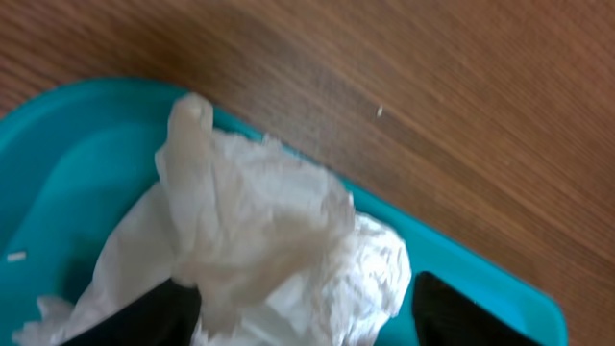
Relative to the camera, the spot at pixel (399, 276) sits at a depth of 14 centimetres.
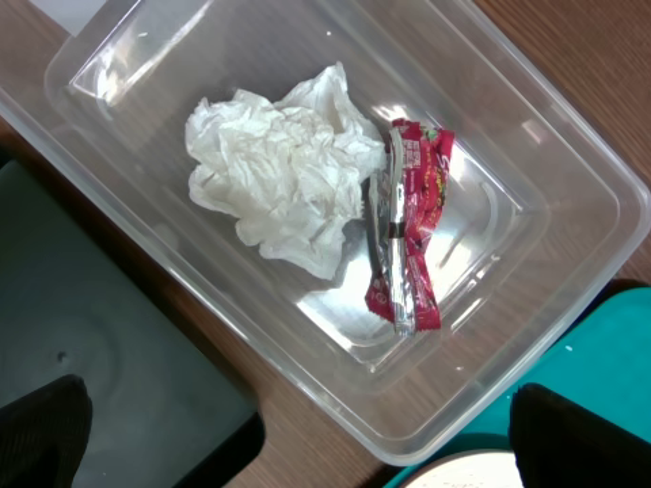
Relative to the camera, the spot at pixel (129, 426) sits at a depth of 31 centimetres.
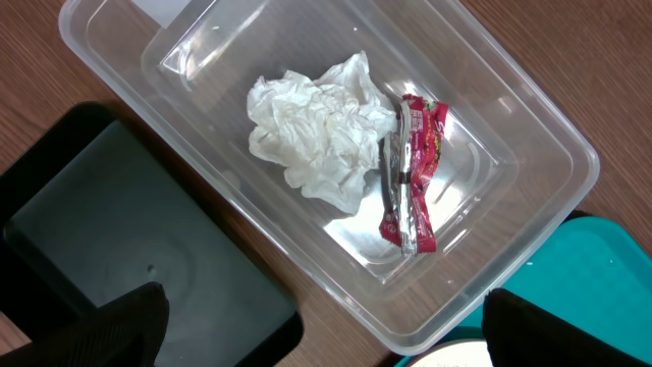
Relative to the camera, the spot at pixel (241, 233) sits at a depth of 32 centimetres.
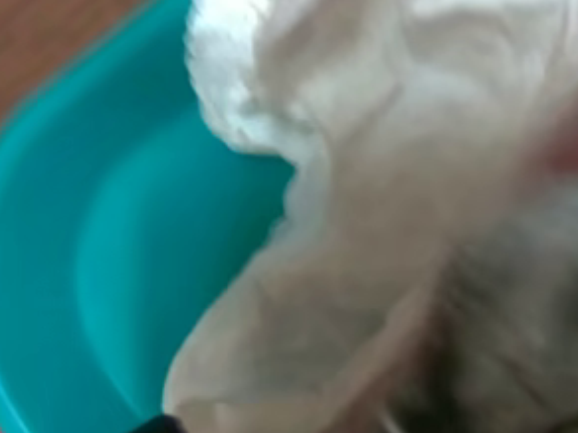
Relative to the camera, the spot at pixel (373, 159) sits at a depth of 9 centimetres.
